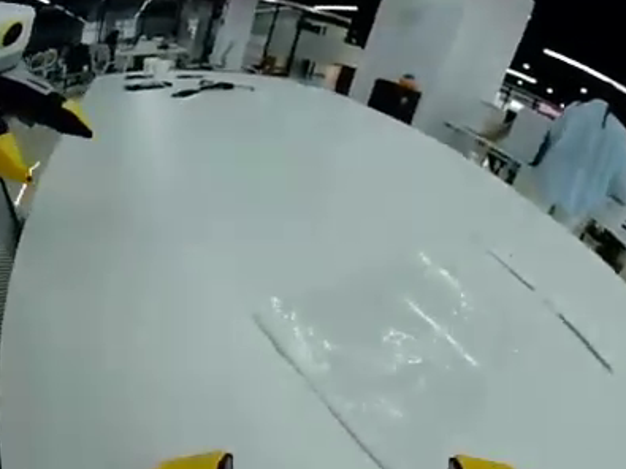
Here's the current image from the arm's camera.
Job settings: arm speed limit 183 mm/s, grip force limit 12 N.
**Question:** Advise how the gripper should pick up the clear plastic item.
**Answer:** Pinch an edge gently and lift slowly

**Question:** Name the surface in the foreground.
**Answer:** A large white tabletop

**Question:** Which is the more distant of the bag located at (376, 350) and the spot at (330, 15)?
**Answer:** The spot at (330, 15).

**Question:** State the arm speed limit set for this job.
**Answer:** The arm speed limit is 183 mm/s.

**Question:** If I drew a straight line from the bag located at (376, 350) to the spot at (396, 225), how long would it be?
**Answer:** About 22.5 cm apart.

**Question:** Taking depth into account, what's the distance between the white pillar located at (441, 41) and the spot at (197, 401)?
**Answer:** Roughly 320.4 cm in a straight line.

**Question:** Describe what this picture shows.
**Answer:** A clear, shiny plastic sheet or bag lies flat on a big white table in an indoor workspace, with yellow-tipped gripper parts at the edges of the view.

